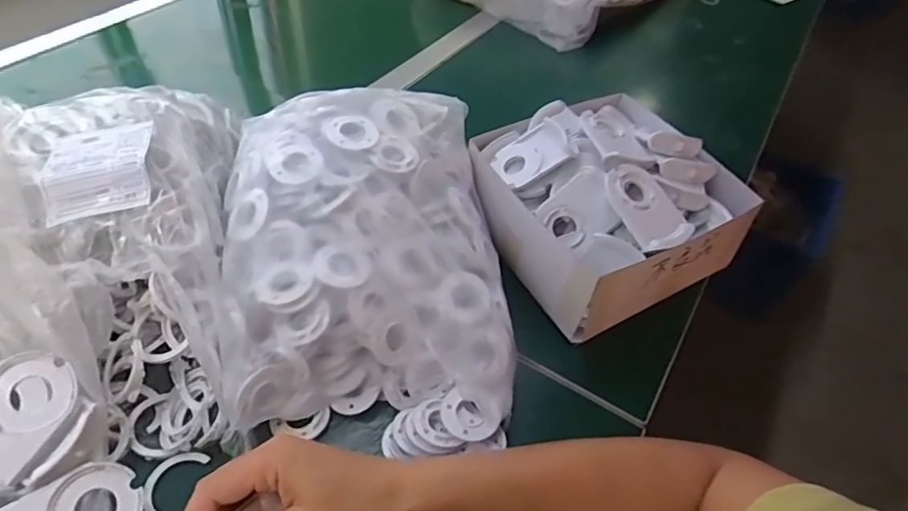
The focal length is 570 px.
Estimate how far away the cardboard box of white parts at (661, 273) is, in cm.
55.6
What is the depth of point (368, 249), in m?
0.429
